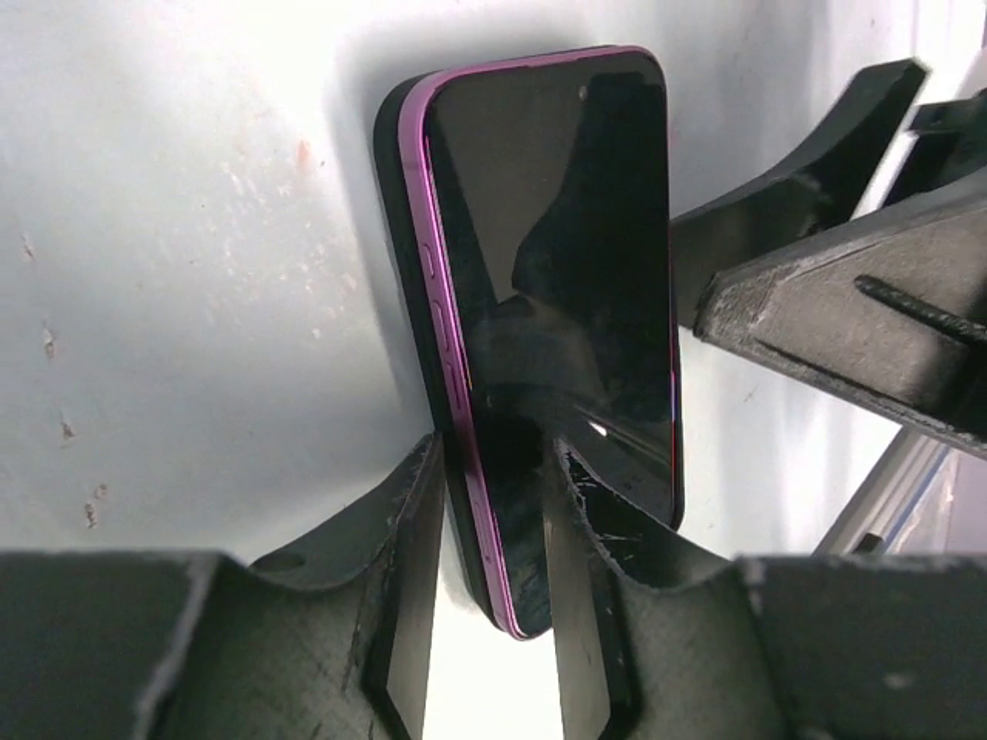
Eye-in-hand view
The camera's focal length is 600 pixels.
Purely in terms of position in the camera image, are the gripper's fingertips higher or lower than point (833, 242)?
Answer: lower
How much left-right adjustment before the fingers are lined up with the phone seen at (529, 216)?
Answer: right: 0.8 cm
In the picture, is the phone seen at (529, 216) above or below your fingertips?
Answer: above
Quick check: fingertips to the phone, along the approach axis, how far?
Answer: approximately 2.5 cm
